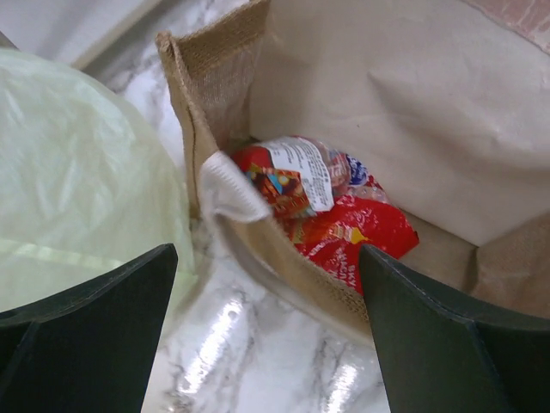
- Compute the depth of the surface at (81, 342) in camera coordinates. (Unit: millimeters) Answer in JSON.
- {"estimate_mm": 80}
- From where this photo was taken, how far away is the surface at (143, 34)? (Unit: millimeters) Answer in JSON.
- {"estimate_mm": 482}
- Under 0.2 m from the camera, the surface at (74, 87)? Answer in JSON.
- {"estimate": false}
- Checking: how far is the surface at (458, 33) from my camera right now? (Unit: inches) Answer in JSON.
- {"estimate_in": 10.0}
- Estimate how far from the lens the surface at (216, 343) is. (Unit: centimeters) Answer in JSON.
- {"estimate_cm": 36.9}
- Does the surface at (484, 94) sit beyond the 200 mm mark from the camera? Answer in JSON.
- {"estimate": true}
